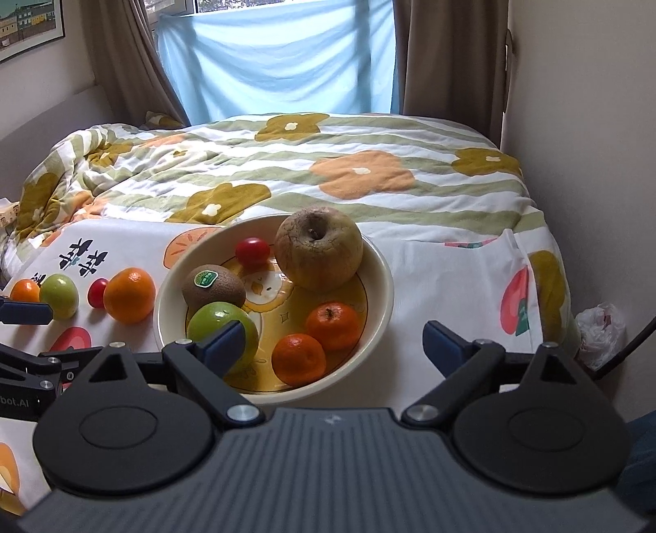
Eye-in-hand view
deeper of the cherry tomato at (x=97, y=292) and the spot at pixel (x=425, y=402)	The cherry tomato at (x=97, y=292)
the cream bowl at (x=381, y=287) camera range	239 mm
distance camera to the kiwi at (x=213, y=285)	230 mm
